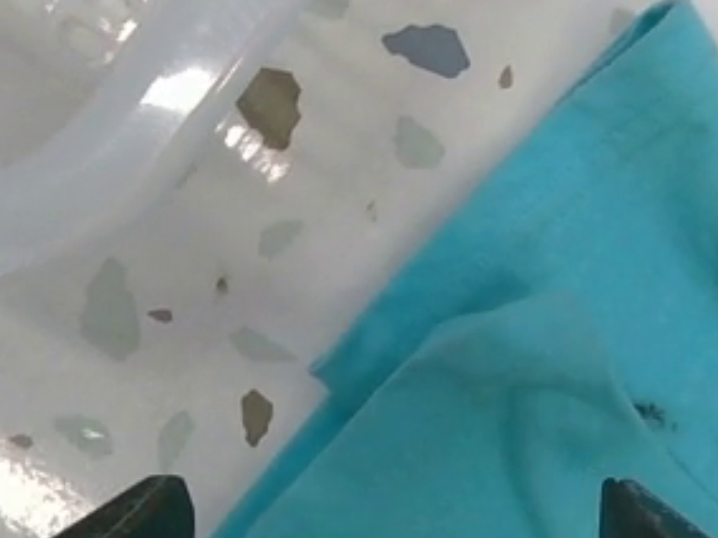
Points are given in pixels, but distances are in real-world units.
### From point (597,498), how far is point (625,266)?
5.4 cm

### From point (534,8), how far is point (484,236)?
5.4 cm

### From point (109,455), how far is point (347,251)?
7.1 cm

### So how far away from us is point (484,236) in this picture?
22.2 cm

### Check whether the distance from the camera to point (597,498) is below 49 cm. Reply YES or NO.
YES

